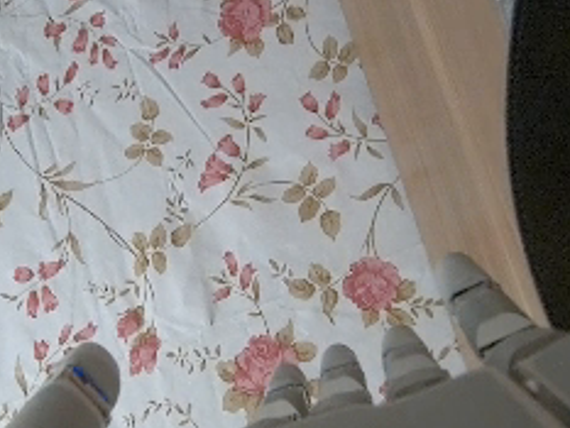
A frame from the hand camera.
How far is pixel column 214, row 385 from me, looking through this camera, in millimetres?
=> 482
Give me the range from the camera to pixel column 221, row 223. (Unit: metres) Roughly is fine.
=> 0.52
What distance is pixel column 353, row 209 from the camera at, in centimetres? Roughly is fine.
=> 52
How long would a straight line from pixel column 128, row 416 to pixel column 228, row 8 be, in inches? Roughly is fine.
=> 16
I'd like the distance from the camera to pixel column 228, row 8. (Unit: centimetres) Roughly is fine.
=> 59
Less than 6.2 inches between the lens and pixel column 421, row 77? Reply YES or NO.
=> NO.
